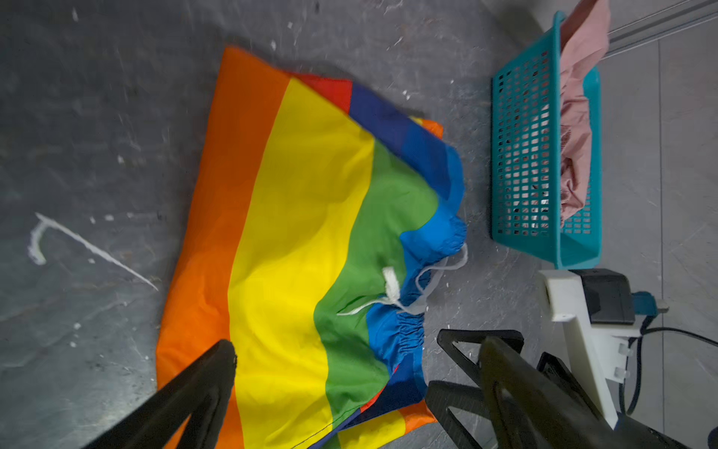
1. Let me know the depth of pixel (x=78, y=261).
14.6 cm.
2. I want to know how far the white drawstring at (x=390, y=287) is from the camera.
20.2 cm.
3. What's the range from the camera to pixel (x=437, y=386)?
17.4 cm.
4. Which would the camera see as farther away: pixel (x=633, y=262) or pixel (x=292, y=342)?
Pixel (x=633, y=262).
